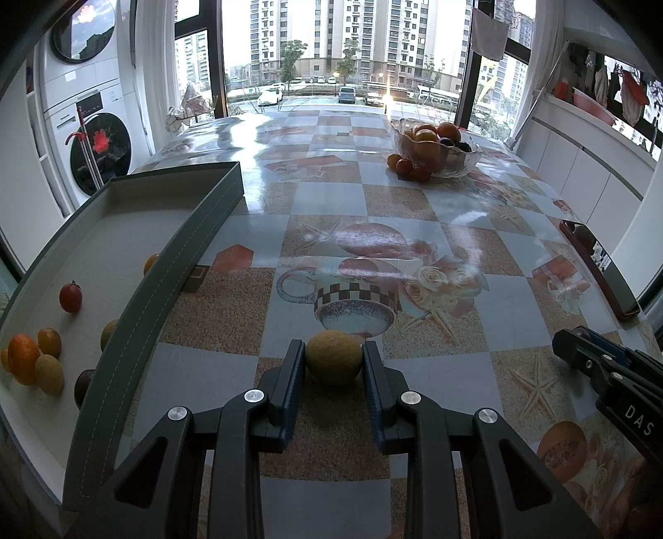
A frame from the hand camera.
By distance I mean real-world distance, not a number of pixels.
[request] The point at 398,345 to the point at 410,239, how far?
[reply] ~9.6cm.
[request] The point at 419,100 to the point at 189,118, how far?
[reply] ~195.2cm.
[request] The point at 379,406 to the point at 458,139, how far?
[reply] ~36.4cm.
[request] In terms of distance to the camera, which is greater: the point at 419,100 or the point at 410,239?
[reply] The point at 419,100.
[request] Tell me the distance from the camera to the point at 398,345.
[reply] ~13.5cm.
[request] Which one is farther, camera-wise: the point at 189,118 or the point at 366,143?
[reply] The point at 189,118.
